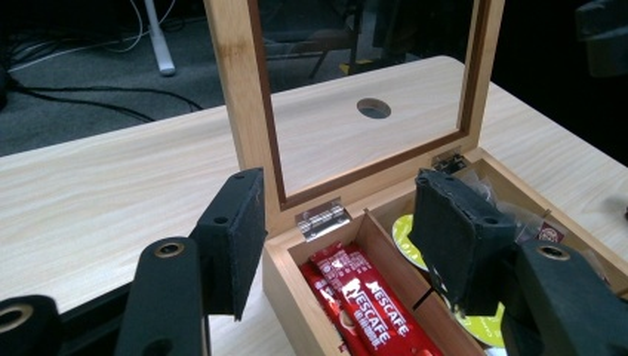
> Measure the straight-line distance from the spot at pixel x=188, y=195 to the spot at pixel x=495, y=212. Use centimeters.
29.8
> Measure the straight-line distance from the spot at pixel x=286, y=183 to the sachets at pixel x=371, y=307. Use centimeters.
9.8
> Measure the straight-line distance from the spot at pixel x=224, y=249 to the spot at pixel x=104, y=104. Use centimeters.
157.5
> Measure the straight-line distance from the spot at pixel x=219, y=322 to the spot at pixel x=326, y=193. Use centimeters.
13.0
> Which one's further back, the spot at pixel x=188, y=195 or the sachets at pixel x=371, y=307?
spot at pixel x=188, y=195
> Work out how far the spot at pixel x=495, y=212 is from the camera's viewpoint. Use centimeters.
7.8
